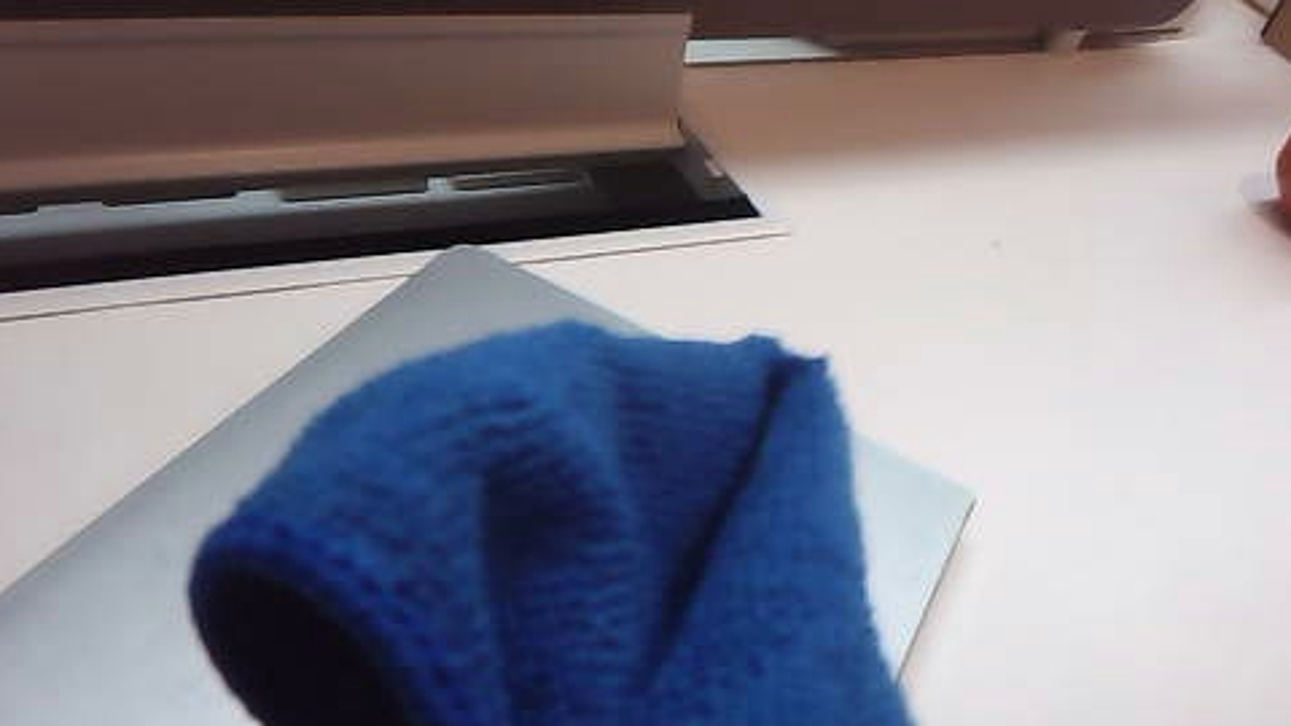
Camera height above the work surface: 31 centimetres
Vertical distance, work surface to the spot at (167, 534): 2 centimetres
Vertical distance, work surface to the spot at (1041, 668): 0 centimetres
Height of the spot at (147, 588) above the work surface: 2 centimetres
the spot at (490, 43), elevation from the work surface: 4 centimetres
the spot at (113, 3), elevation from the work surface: 5 centimetres
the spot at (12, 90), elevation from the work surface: 3 centimetres
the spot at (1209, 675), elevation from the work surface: 0 centimetres
